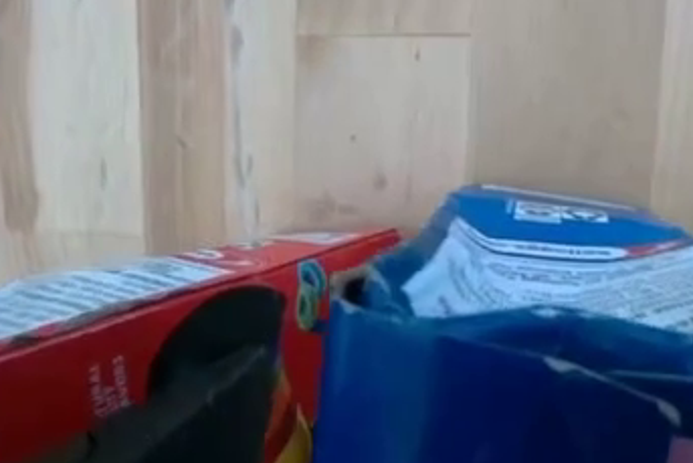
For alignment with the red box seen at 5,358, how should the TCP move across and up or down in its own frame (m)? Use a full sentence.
The end effector points straight at the red box seen at 5,358 after shifting 0.063m to the left and 0.015m up.

